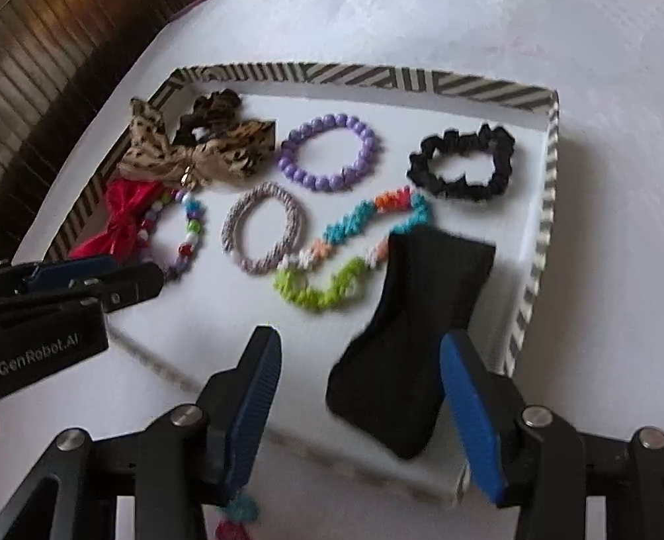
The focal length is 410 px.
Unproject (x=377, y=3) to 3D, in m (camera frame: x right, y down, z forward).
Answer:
(0.036, -0.225, 0.289)

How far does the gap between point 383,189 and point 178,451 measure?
20.3 centimetres

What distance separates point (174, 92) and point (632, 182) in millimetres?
384

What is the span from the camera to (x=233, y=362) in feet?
0.735

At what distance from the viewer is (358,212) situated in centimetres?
23.4

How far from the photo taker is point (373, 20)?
28.8cm

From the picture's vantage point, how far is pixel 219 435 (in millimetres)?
78

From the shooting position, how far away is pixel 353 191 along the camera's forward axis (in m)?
0.250

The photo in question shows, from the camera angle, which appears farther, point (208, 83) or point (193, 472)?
point (208, 83)

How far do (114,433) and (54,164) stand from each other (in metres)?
0.424

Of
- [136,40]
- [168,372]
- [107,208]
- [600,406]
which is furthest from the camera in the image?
[136,40]

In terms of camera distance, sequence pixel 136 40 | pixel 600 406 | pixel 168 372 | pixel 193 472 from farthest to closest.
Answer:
1. pixel 136 40
2. pixel 168 372
3. pixel 600 406
4. pixel 193 472

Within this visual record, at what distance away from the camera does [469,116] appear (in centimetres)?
24.7

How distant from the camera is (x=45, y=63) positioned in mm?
394

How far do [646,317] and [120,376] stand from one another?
1.050 feet

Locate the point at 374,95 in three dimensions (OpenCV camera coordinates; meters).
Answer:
(0.030, -0.125, 0.271)

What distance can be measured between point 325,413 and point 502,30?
285 mm

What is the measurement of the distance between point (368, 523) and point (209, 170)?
9.84 inches

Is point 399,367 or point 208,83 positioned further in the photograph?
point 208,83

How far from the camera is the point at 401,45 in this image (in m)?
0.276

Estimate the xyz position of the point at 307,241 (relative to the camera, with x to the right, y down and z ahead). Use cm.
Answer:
(-1.5, -1.7, 24.4)

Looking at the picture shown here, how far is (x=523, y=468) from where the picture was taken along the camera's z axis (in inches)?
2.66
